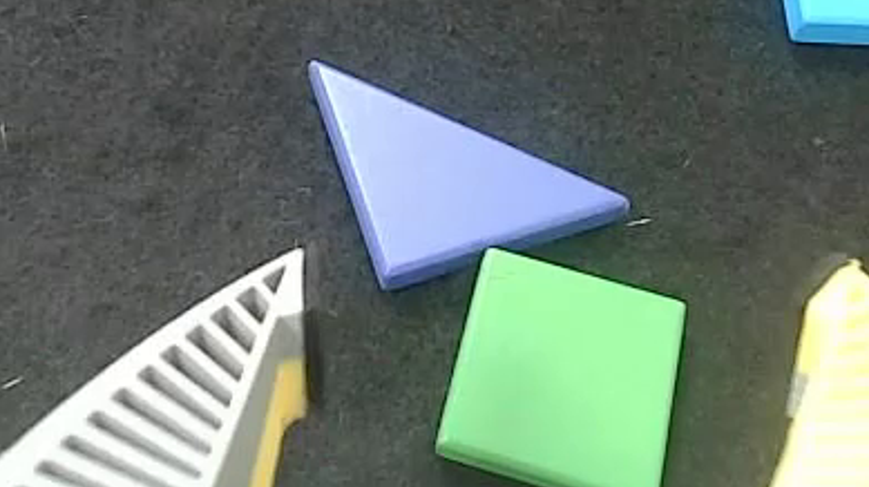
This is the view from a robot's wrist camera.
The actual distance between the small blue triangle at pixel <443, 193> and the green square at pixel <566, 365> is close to 4 centimeters.
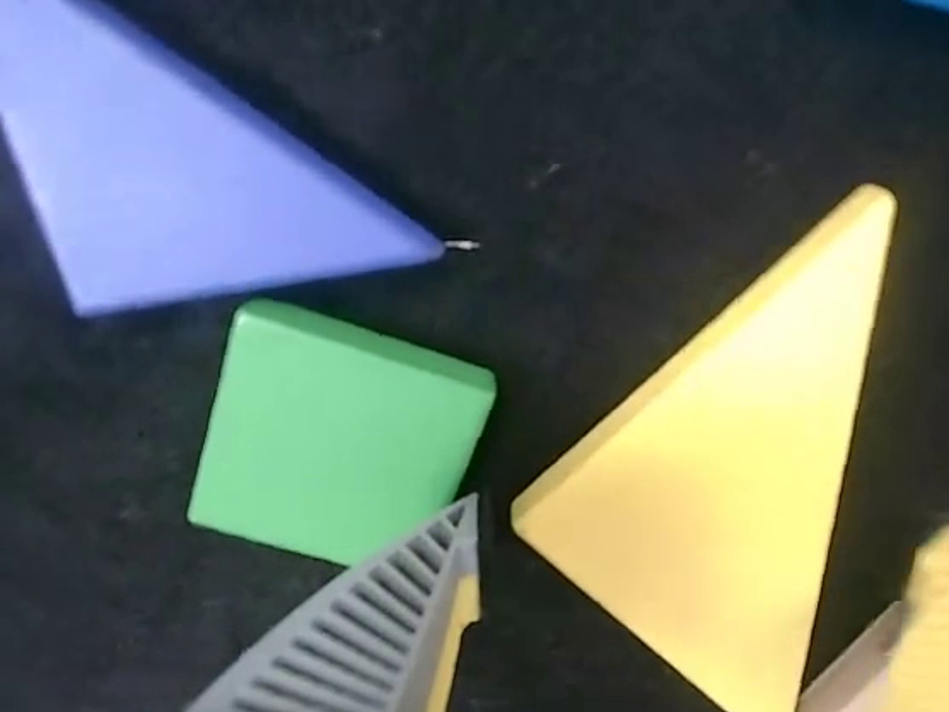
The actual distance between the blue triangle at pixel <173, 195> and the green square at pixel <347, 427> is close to 4 centimeters.
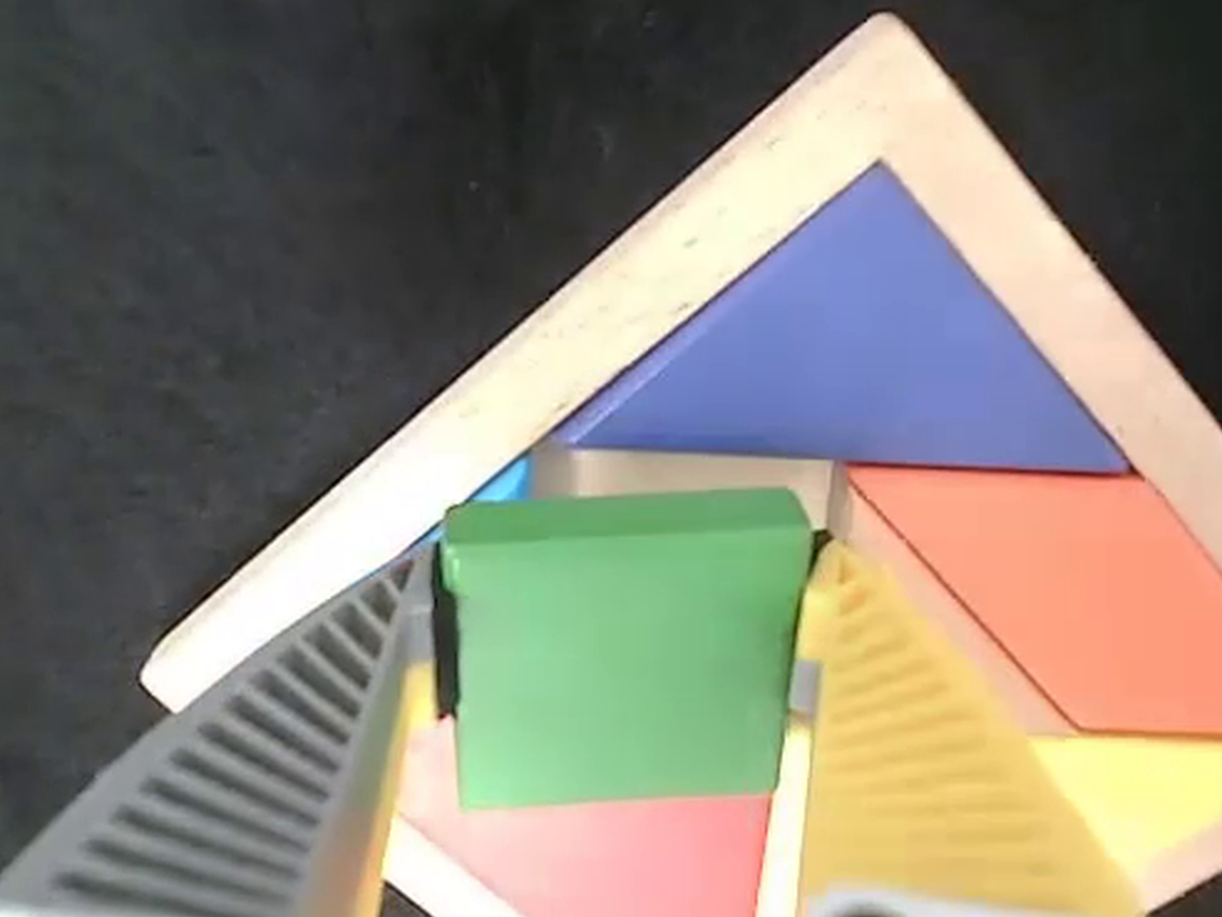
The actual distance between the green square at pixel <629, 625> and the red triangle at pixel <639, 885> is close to 6 centimeters.
